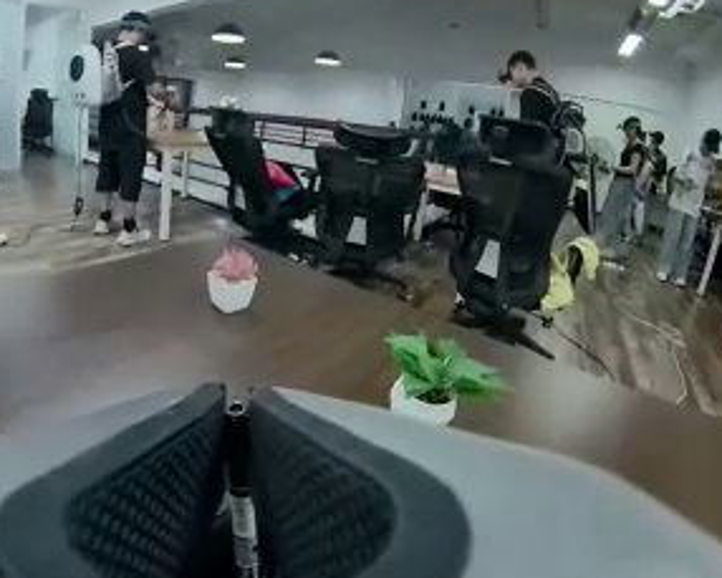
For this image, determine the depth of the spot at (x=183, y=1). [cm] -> 297.2cm
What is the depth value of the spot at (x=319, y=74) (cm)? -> 481.8cm
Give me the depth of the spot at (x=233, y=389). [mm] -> 388mm
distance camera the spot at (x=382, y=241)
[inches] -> 79.2in
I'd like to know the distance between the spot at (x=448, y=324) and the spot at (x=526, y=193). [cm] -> 109.3cm
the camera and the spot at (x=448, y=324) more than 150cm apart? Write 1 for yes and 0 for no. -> 0
